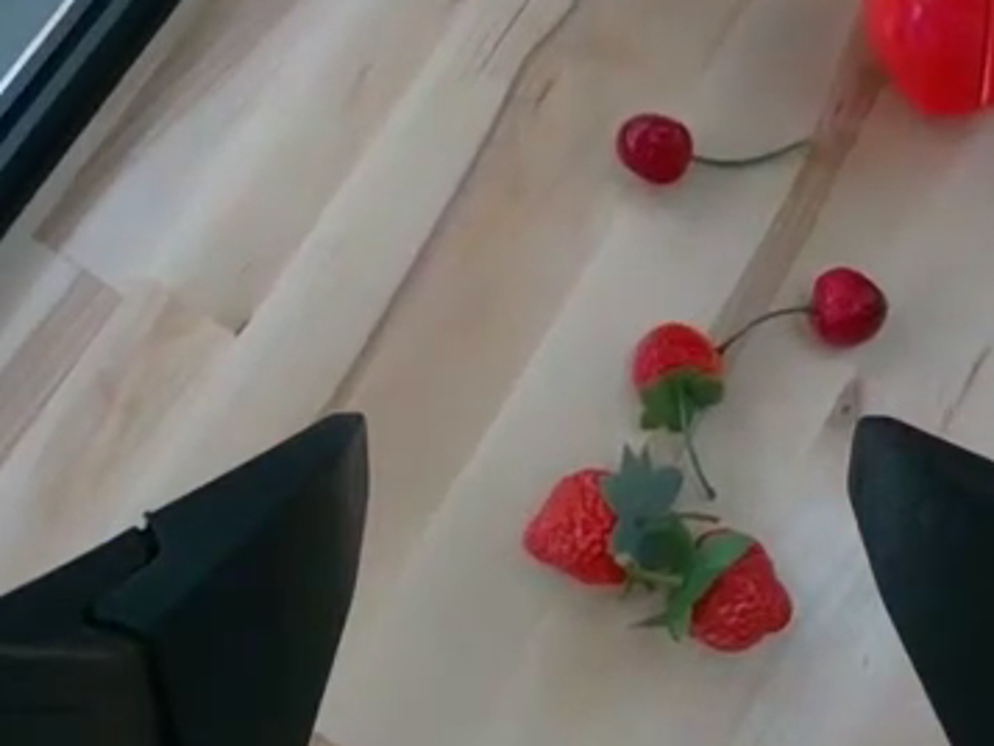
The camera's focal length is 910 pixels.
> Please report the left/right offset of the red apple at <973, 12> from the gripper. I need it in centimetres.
Close to 11.8 centimeters right.
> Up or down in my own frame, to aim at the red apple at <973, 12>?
Up from the camera's view.
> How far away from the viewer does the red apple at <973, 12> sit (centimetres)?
The camera is 26.0 centimeters from the red apple at <973, 12>.
